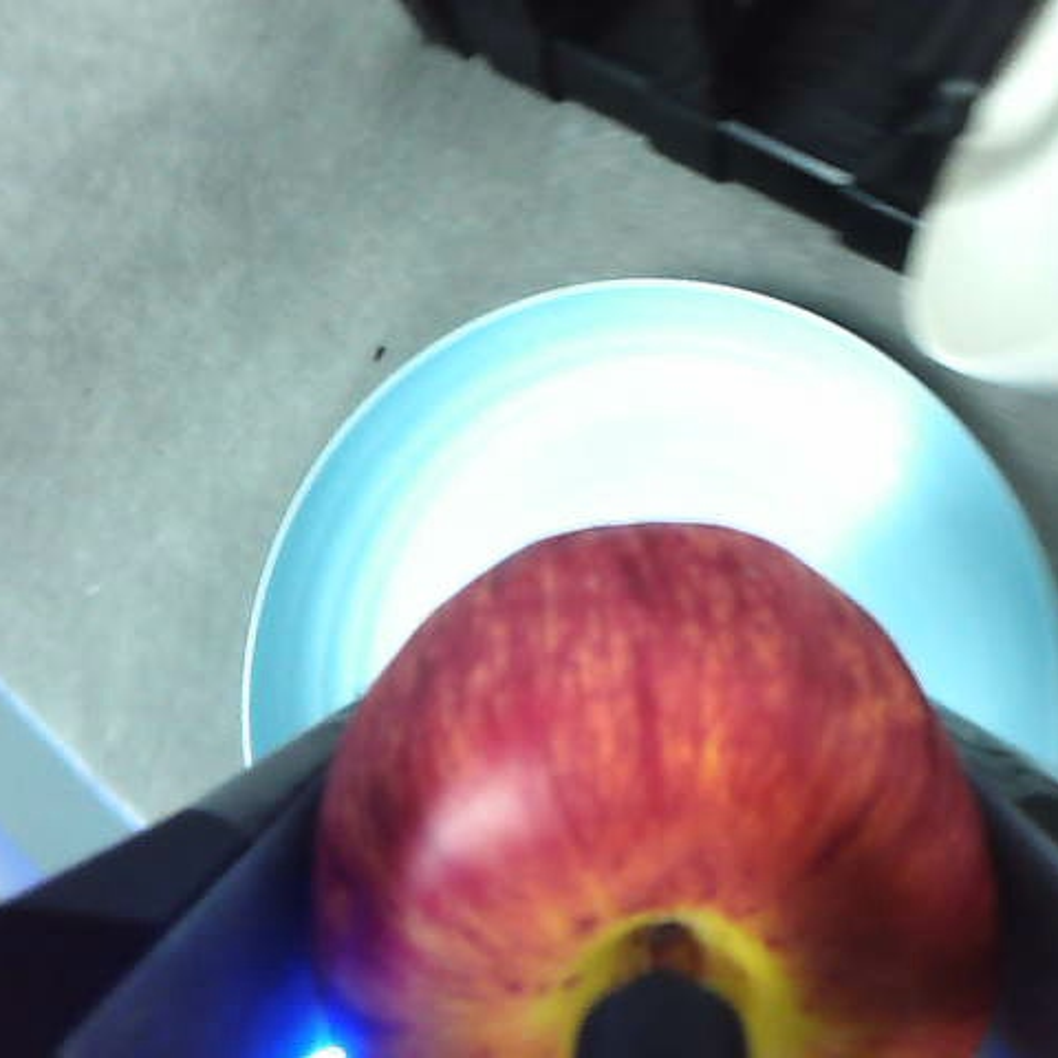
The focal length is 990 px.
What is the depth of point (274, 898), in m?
0.095
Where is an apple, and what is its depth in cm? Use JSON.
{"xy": [651, 754], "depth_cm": 8.1}
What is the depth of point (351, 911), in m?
0.087
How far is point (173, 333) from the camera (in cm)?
31.5
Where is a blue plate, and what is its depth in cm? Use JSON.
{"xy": [631, 397], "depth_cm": 26.8}
